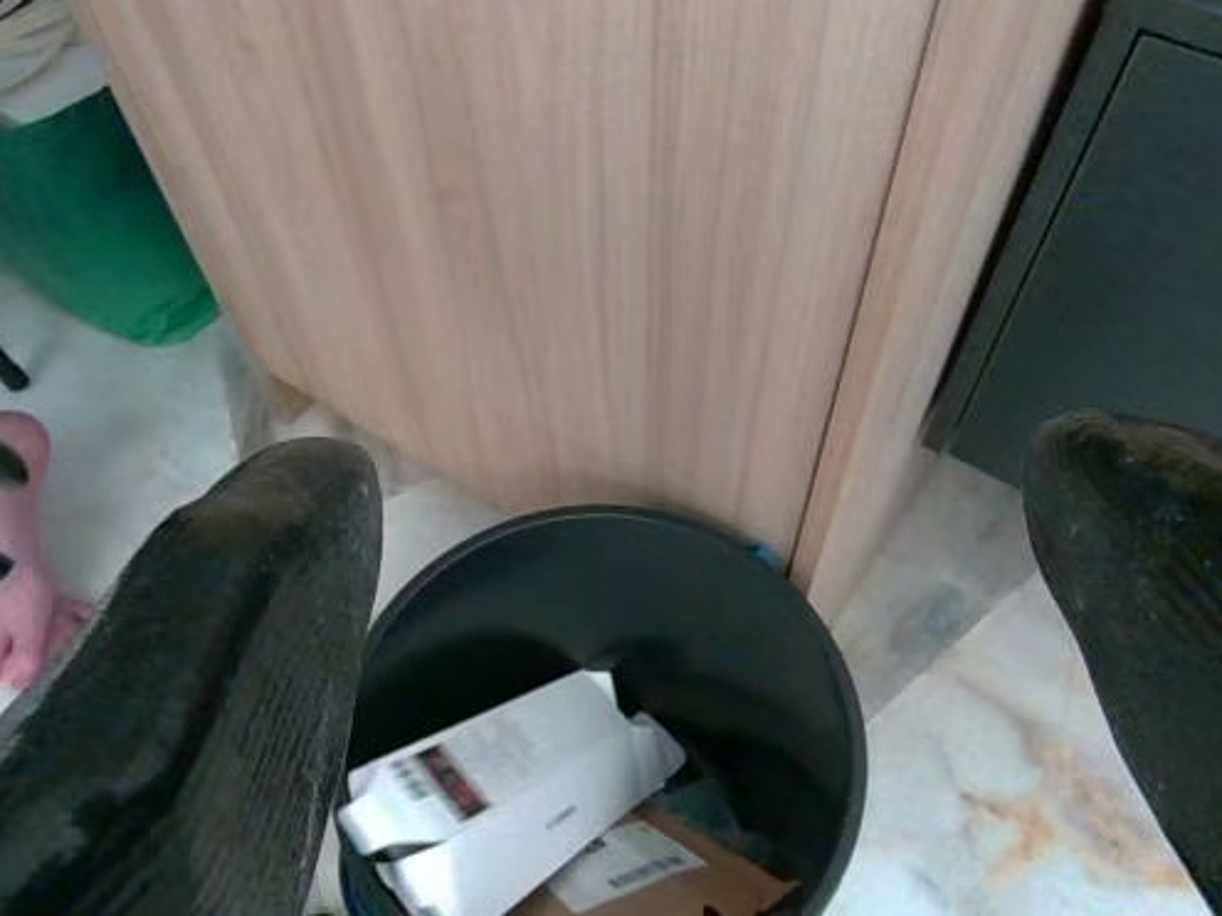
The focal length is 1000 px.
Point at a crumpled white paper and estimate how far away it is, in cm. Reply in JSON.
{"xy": [497, 811], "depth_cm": 58.3}
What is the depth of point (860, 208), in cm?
38.4
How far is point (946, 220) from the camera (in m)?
0.41
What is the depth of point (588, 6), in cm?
39.0
